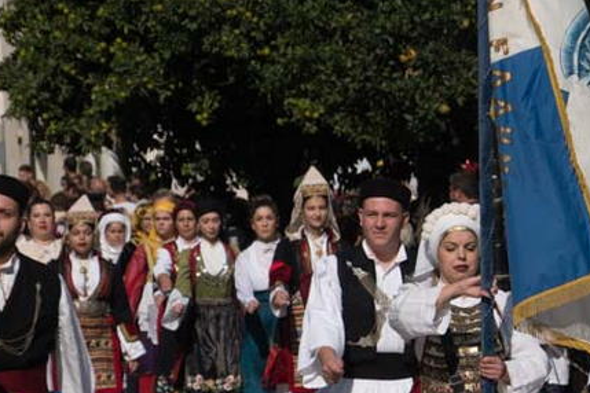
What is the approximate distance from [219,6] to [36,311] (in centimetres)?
1852

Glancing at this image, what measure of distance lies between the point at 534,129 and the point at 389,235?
1495mm

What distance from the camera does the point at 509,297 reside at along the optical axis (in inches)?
389

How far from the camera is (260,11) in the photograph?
92.4ft

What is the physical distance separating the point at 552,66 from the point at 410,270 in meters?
1.78

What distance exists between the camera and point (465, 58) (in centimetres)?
2743

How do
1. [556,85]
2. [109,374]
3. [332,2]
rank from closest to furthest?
[556,85] < [109,374] < [332,2]

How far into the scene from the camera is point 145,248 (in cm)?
2373

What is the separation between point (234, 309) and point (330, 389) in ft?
31.4

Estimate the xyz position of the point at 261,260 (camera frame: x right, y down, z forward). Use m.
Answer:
(-0.24, 0.46, 19.52)

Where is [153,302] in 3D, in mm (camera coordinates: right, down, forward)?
(-1220, 920, 23226)

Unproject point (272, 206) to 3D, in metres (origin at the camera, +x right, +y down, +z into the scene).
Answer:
(-0.16, 0.08, 19.71)

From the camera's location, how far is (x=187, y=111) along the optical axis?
29633 millimetres

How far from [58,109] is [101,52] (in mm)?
1301

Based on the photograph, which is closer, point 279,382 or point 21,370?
point 21,370

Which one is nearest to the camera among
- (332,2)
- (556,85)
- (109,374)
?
(556,85)

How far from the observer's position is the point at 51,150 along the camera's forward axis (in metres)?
31.3

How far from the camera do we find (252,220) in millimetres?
19609

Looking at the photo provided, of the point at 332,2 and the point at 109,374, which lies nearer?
the point at 109,374

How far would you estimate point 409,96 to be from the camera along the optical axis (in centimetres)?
2730

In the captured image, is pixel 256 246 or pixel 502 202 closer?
pixel 502 202

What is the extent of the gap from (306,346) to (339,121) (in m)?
16.7

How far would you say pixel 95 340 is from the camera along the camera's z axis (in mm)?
18957
